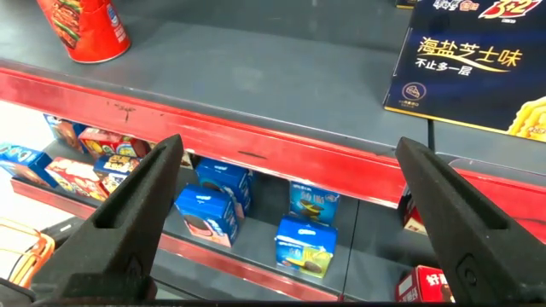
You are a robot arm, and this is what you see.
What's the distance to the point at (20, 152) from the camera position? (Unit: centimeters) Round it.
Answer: 61cm.
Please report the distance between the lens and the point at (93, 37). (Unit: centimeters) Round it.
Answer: 28cm.
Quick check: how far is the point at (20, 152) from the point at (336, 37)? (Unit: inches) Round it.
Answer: 27in.
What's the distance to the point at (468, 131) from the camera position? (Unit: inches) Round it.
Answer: 9in.
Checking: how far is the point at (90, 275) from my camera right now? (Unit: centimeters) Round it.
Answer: 6cm.
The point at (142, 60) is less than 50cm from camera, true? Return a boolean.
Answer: True
